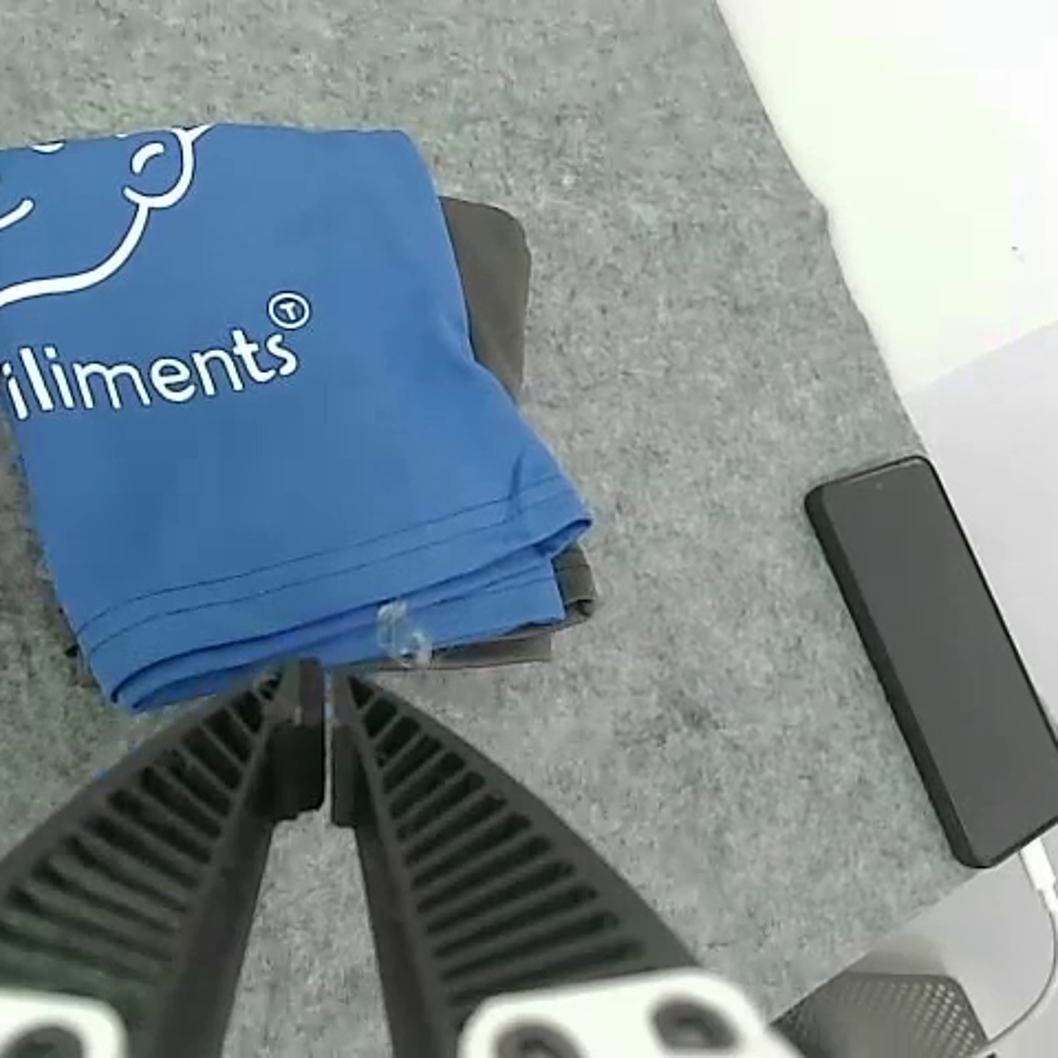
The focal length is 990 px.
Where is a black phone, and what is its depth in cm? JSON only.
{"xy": [935, 664], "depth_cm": 41.4}
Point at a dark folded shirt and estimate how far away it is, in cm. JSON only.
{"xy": [501, 276], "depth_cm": 33.9}
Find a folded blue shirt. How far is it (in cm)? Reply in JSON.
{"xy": [232, 375], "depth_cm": 28.6}
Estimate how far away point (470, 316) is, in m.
0.32
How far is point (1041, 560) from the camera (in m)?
0.50
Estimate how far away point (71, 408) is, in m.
0.26
